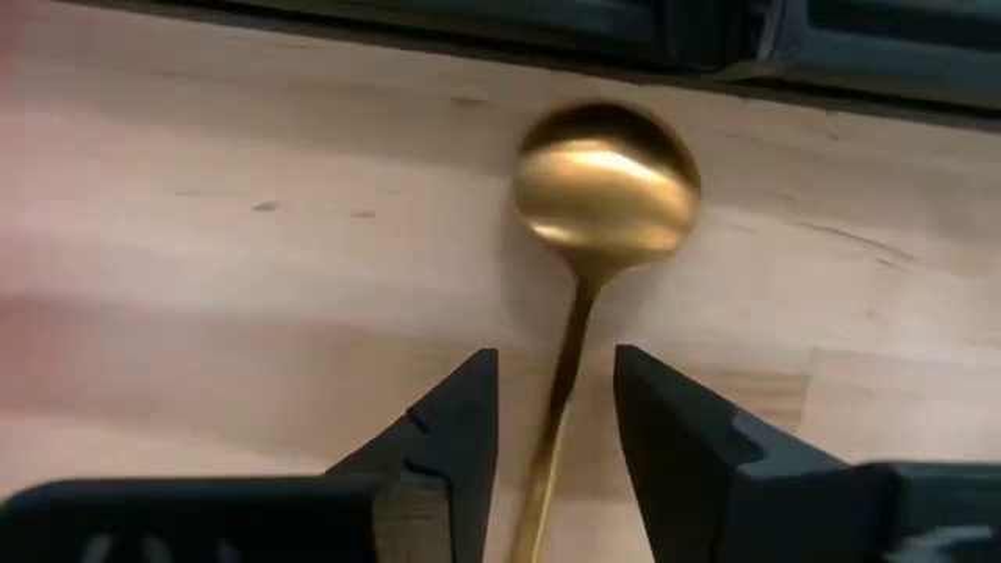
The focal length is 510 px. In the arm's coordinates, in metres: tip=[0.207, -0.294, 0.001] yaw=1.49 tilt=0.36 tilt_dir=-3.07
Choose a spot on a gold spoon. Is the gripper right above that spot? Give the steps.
Gold spoon: at (606, 174)
Going straight down, the gripper lands at: (557, 360)
Offset right in the picture ≈ 0.010 m
Offset up in the picture ≈ 0.042 m
Picture right, in the arm's axes = (cos(yaw), sin(yaw)) = (cos(1.49), sin(1.49)) = (0.081, 0.997)
Picture up, in the arm's axes = (-sin(yaw), cos(yaw)) = (-0.997, 0.081)
Move = offset right * picture right + offset up * picture up = 0.010 * (0.081, 0.997) + 0.042 * (-0.997, 0.081) = (-0.041, 0.013) m
Goal = tip + move = (0.207, -0.294) + (-0.041, 0.013) = (0.166, -0.281) m
Distance to move = sqrt((-0.041)^2 + 0.013^2) = 0.043 m
Lined up (within 0.02 m)? 0.043 >= 0.02, so no
